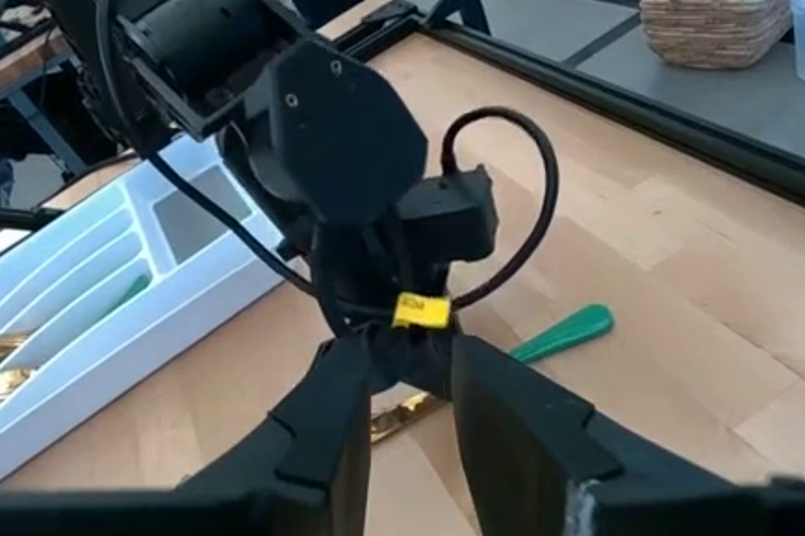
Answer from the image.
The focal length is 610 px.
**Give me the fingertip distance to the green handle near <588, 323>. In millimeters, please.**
About 308 millimetres.

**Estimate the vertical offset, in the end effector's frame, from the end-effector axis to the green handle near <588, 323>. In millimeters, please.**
Down 113 millimetres.

